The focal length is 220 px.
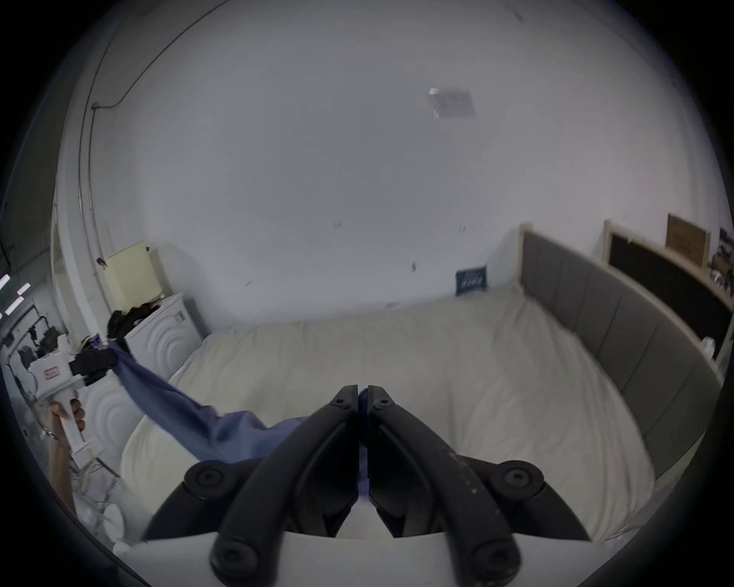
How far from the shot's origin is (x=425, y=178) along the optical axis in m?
0.906

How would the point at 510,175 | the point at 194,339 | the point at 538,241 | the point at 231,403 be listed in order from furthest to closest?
the point at 194,339 → the point at 510,175 → the point at 538,241 → the point at 231,403

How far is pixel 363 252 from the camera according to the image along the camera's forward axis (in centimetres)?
109.0

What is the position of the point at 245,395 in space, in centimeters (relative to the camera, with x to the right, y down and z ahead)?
(-48.2, 39.9, 71.0)

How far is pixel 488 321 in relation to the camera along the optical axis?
81.7cm

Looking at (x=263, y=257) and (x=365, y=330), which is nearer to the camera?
(x=365, y=330)

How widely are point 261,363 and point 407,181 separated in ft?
3.552

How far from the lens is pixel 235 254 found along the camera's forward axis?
1.144 metres

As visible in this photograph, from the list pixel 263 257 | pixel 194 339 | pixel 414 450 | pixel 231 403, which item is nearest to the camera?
pixel 414 450

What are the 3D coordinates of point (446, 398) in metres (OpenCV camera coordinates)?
(0.231, 0.306, 0.563)

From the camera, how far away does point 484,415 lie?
1.550 ft

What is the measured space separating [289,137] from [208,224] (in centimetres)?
72.2

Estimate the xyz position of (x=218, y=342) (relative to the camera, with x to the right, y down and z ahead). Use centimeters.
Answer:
(-90.8, 29.8, 110.6)

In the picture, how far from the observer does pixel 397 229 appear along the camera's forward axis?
102.6cm

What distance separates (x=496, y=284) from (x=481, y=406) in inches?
31.90

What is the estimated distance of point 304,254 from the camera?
1.116 meters

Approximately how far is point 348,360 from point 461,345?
1.437 feet

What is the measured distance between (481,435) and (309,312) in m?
1.082

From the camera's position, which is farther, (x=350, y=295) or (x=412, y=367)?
(x=350, y=295)

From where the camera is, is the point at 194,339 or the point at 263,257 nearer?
the point at 263,257

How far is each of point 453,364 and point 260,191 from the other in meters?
1.196

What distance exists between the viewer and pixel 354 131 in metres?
0.829

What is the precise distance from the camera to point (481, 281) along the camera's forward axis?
109.6 cm
